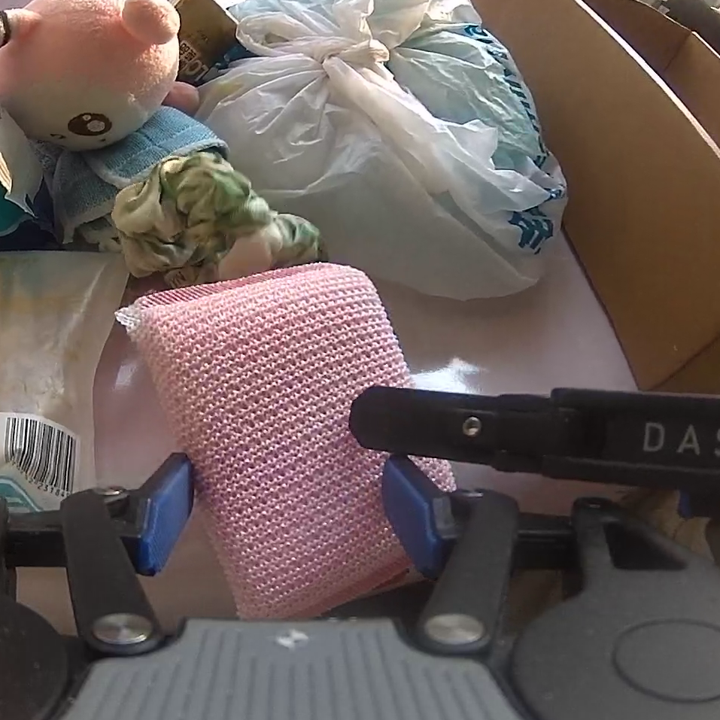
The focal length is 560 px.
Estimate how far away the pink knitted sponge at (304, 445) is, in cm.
16.1
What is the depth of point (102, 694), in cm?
4.8
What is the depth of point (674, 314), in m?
0.240
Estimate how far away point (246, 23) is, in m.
0.289
